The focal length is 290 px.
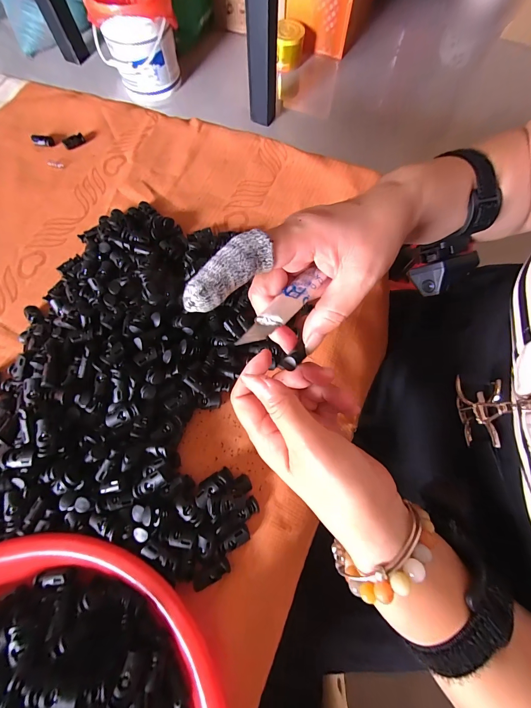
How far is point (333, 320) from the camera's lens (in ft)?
0.611

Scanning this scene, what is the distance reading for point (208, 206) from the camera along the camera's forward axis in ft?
1.125

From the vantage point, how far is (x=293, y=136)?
146.2cm

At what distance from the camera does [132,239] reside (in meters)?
0.300

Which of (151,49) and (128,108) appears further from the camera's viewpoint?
(151,49)

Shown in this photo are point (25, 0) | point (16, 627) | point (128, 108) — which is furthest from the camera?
point (25, 0)

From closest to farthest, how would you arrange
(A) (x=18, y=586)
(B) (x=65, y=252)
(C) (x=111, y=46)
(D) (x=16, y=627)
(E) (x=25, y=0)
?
(D) (x=16, y=627) → (A) (x=18, y=586) → (B) (x=65, y=252) → (C) (x=111, y=46) → (E) (x=25, y=0)

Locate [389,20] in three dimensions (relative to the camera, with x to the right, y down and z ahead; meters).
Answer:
(0.580, -1.558, 1.367)

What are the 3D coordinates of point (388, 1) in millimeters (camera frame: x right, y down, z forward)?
(551, -1584, 1318)

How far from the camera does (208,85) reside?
1.259 m

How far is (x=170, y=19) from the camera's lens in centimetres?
98.8

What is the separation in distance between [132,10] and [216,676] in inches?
60.04

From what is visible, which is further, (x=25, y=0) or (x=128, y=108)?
(x=25, y=0)

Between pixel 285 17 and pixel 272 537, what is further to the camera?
pixel 285 17

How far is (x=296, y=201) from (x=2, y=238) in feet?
1.103

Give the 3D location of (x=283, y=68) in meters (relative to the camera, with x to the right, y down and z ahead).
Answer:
(0.077, -1.201, 1.232)

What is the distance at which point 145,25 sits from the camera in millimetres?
955

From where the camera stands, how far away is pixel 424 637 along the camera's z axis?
162mm

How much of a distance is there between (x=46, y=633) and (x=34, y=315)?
255 millimetres

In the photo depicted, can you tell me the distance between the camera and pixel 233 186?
1.158 ft

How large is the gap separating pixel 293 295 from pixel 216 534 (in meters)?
0.179

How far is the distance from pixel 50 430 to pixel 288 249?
0.217 meters

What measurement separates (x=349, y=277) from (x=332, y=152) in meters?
1.894
